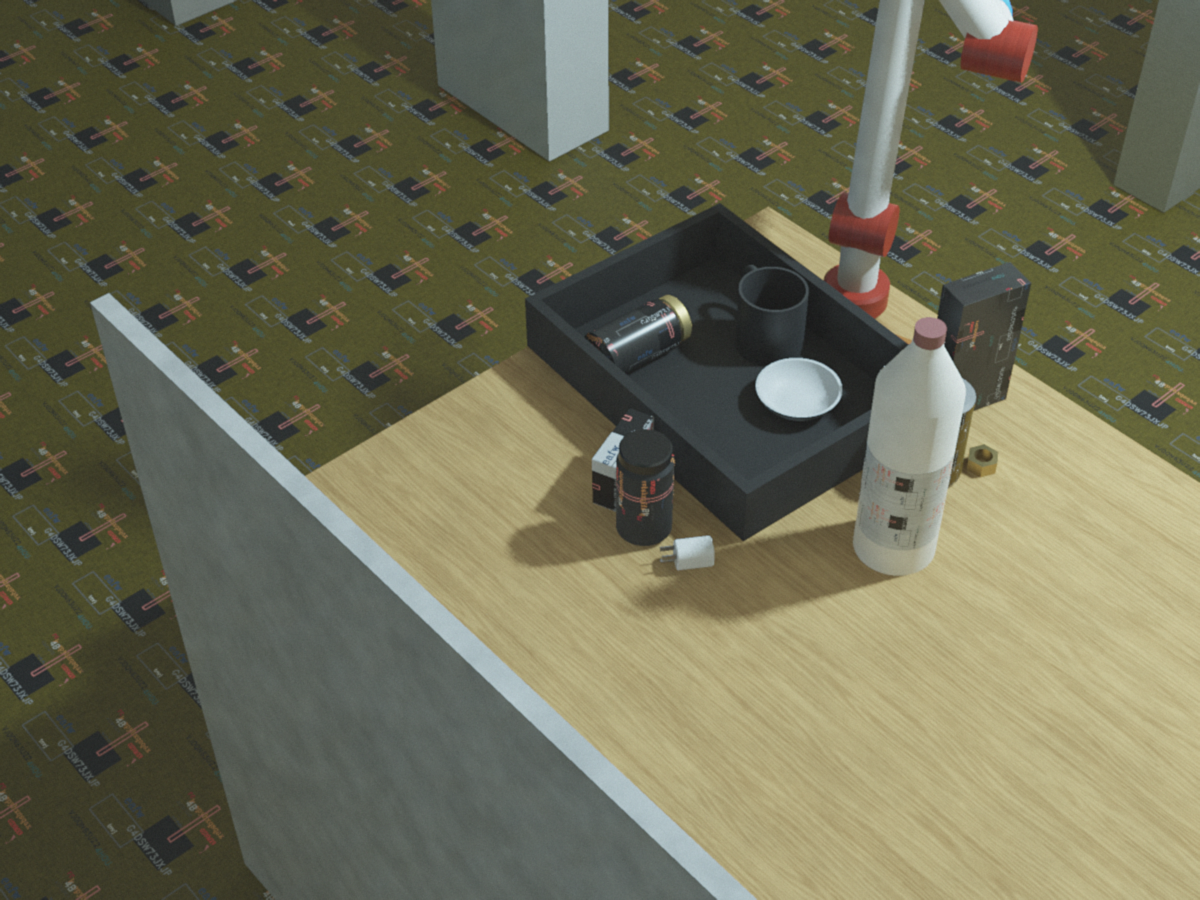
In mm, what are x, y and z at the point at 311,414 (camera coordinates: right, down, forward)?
(-481, -59, 2956)

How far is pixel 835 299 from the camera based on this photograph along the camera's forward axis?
2081mm

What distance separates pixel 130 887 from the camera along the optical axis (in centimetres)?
232.9

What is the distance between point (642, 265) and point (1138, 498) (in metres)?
0.645

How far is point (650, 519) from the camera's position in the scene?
73.76 inches

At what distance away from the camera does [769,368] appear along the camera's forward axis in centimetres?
206.8

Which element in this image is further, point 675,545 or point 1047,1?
point 1047,1

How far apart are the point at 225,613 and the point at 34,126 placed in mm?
2044

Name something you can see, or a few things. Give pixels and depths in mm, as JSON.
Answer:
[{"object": "nut", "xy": [982, 455], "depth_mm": 1995}, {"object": "jar", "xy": [643, 333], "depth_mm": 2066}]

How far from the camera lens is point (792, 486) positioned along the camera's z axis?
1.912m

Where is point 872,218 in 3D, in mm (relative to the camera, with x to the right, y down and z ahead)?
(319, -271, 2073)

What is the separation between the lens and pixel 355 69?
144.90 inches

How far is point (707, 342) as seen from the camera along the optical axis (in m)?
2.137

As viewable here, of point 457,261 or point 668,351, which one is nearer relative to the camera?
point 668,351

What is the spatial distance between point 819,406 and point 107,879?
1131 millimetres

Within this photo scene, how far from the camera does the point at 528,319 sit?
2103mm

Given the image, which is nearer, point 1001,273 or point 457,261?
point 1001,273

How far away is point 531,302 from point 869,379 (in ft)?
1.340
